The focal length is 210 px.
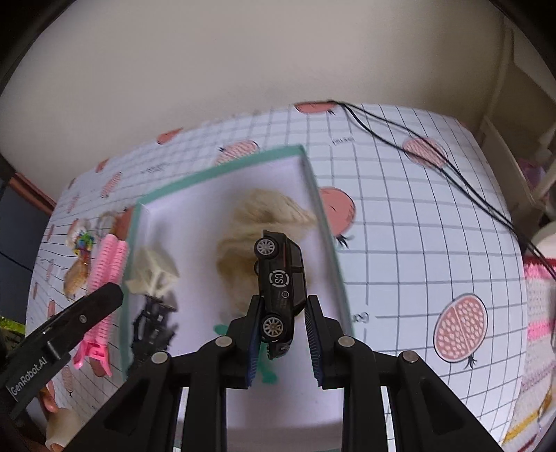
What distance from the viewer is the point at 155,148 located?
349 mm

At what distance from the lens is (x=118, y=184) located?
1.109 feet

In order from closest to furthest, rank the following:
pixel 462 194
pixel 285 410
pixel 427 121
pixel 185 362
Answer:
pixel 185 362 < pixel 285 410 < pixel 462 194 < pixel 427 121

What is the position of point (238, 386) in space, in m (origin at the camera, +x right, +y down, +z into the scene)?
(-0.016, 0.052, 0.066)

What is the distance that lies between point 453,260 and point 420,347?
0.297 feet

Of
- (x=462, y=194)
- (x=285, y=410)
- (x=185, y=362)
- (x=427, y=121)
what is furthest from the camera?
(x=427, y=121)

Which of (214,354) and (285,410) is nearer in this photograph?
(214,354)

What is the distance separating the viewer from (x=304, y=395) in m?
0.144

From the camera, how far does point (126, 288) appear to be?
0.198 metres

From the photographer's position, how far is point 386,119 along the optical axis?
9.80 inches

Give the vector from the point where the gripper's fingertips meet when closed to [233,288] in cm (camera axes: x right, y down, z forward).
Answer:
(-4.0, -0.1, 4.0)

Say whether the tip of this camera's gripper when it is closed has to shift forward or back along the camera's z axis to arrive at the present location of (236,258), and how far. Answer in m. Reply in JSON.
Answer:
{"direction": "forward", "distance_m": 0.036}

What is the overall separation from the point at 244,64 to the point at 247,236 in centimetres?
33.0

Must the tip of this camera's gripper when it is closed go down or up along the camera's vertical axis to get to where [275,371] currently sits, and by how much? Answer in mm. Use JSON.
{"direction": "down", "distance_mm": 69}

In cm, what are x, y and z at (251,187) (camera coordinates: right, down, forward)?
(-3.5, -6.6, 23.8)

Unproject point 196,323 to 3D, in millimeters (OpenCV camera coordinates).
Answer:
(-84, 76, 188)

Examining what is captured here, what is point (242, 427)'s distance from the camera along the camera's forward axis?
0.457 ft

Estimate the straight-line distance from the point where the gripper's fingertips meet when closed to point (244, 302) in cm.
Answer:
4.4

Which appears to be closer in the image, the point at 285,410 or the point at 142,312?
the point at 285,410

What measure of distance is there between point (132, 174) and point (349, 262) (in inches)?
16.57

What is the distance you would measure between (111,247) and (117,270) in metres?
0.018

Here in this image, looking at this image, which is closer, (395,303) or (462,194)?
(395,303)

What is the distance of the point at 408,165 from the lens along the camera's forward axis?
212 mm

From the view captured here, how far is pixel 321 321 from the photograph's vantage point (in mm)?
95

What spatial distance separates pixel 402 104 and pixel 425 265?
32.1 centimetres

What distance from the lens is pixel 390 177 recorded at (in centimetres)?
21.1

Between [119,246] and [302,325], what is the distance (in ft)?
0.529
